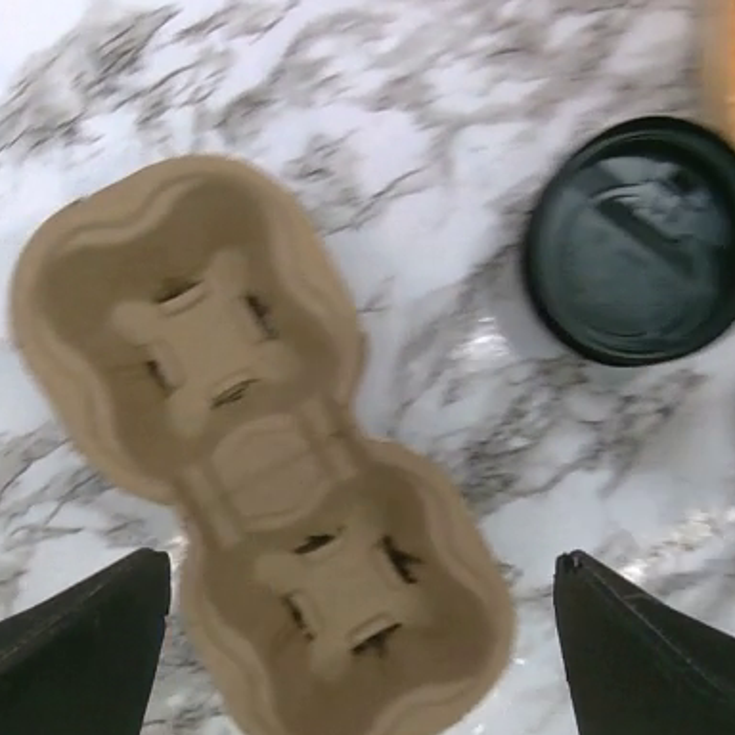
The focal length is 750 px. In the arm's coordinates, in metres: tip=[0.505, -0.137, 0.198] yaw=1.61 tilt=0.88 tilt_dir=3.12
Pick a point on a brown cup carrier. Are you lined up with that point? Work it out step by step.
Brown cup carrier: pixel (188, 334)
Spot straight below the gripper: (348, 516)
Error right in the picture ≈ -0.062 m
Error up in the picture ≈ 0.071 m
Picture right, in the arm's axes = (cos(yaw), sin(yaw)) = (cos(1.61), sin(1.61)) = (-0.039, 0.999)
Picture up, in the arm's axes = (-sin(yaw), cos(yaw)) = (-0.999, -0.039)
Move = error right × picture right + error up × picture up = -0.062 × (-0.039, 0.999) + 0.071 × (-0.999, -0.039) = (-0.069, -0.065) m
Target = tip + move = (0.505, -0.137) + (-0.069, -0.065) = (0.436, -0.202) m
Length of the move = √((-0.069)² + (-0.065)²) = 0.095 m
Lined up (within 0.02 m)? 0.095 ≥ 0.02, so no
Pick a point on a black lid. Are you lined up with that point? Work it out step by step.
Black lid: pixel (647, 230)
Spot straight below the gripper: (348, 516)
Error right in the picture ≈ 0.119 m
Error up in the picture ≈ 0.113 m
Picture right, in the arm's axes = (cos(yaw), sin(yaw)) = (cos(1.61), sin(1.61)) = (-0.039, 0.999)
Picture up, in the arm's axes = (-sin(yaw), cos(yaw)) = (-0.999, -0.039)
Move = error right × picture right + error up × picture up = 0.119 × (-0.039, 0.999) + 0.113 × (-0.999, -0.039) = (-0.118, 0.114) m
Target = tip + move = (0.505, -0.137) + (-0.118, 0.114) = (0.387, -0.023) m
Length of the move = √((-0.118)² + 0.114²) = 0.164 m
Lined up (within 0.02 m)? 0.164 ≥ 0.02, so no
